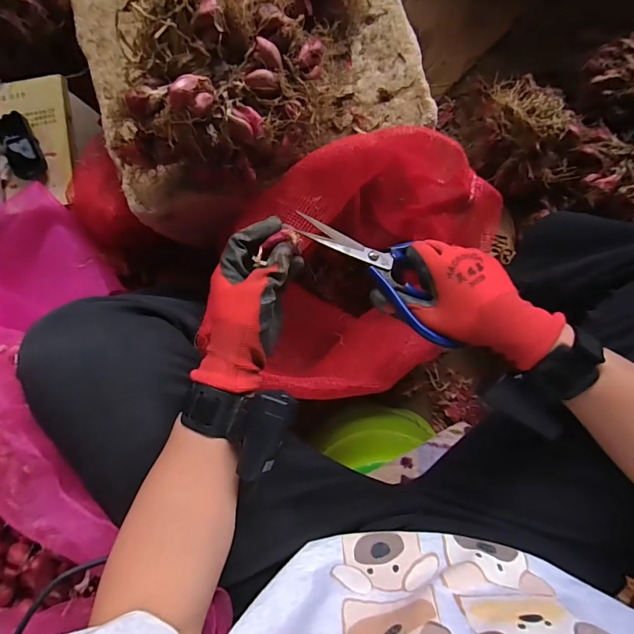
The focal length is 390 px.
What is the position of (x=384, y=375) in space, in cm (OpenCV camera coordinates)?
(8.7, 7.2, 50.4)

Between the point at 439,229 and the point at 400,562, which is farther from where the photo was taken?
the point at 439,229

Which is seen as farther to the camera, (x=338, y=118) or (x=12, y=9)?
(x=12, y=9)

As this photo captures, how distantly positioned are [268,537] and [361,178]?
1.293 ft

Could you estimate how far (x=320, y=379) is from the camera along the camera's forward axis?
0.50m

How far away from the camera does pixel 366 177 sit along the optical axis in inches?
17.80

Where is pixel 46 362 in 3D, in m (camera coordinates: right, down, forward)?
(-0.229, 0.036, 0.335)

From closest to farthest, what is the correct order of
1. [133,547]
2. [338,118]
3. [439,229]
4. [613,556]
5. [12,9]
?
[133,547] → [613,556] → [338,118] → [439,229] → [12,9]

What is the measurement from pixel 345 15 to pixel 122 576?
0.64 m

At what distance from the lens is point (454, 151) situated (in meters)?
0.40

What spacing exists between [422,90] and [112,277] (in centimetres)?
56.6

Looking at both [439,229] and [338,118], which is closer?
[338,118]

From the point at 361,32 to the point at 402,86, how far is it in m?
0.09

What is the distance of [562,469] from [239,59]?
21.32 inches

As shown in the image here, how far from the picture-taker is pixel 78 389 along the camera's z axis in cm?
33.4

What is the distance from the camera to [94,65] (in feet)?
1.73

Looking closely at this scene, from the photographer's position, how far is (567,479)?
376 millimetres

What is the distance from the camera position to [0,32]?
680 mm

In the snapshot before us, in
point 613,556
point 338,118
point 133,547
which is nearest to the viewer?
point 133,547

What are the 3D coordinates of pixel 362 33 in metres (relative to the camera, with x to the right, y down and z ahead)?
(0.062, -0.392, 0.495)

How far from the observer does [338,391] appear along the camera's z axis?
1.620 feet

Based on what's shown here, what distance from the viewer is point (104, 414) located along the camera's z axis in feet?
1.10

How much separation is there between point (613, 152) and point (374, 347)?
2.080 ft
